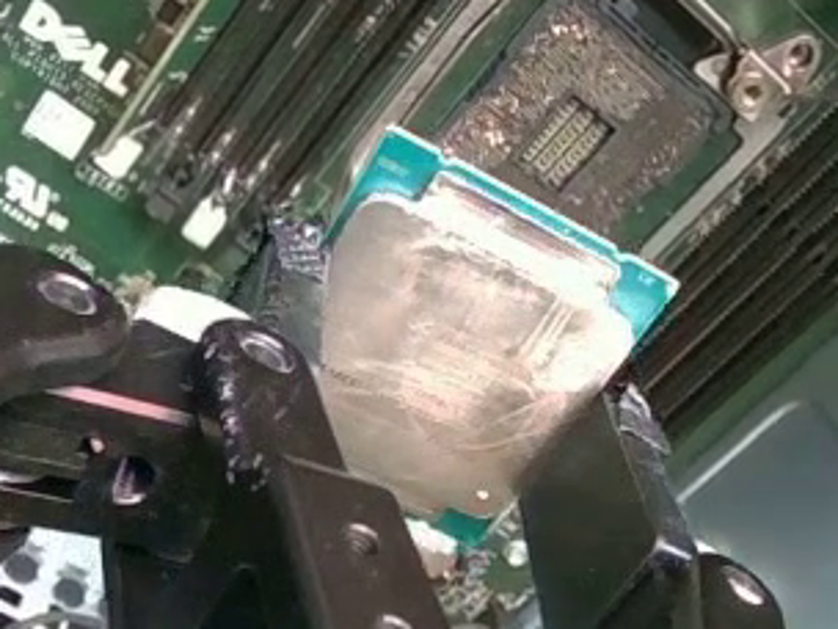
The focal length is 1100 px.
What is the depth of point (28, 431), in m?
0.100
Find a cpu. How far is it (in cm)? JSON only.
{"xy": [472, 340], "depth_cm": 14.4}
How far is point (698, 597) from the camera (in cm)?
11.5
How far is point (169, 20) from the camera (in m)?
0.238
